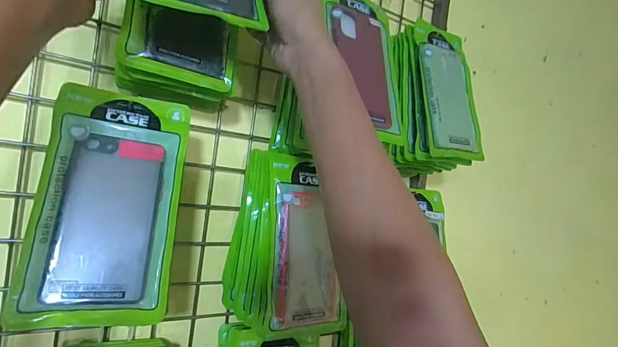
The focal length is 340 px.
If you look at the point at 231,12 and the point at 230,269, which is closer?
the point at 231,12

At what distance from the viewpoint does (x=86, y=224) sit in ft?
0.94

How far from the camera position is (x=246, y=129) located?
0.49 metres

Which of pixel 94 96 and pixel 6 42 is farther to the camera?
pixel 94 96

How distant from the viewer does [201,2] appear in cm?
29.6

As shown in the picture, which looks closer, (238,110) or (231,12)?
(231,12)

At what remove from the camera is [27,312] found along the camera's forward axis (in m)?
0.26

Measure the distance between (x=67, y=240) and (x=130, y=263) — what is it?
0.05m

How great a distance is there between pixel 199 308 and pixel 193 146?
0.750 ft

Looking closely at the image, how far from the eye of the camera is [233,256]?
459 millimetres

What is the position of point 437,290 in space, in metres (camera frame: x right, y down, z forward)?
(0.079, 0.072, 0.212)

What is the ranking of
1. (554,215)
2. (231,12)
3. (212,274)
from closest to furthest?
(231,12)
(212,274)
(554,215)

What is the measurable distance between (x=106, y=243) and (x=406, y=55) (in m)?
0.46

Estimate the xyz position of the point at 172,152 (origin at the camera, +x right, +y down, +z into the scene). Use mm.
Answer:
(-134, -21, 340)

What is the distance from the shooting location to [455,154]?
0.50 m

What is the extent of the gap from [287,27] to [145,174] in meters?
0.19

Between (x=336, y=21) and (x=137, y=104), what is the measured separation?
0.25 meters

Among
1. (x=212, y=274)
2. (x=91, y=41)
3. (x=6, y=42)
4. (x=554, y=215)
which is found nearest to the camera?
(x=6, y=42)

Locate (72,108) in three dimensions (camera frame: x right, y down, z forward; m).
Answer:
(-0.211, -0.058, 0.308)

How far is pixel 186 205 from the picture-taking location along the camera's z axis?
0.45 m

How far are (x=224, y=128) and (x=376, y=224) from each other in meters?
0.31

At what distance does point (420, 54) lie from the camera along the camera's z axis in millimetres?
501

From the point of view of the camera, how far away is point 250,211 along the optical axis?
1.435ft
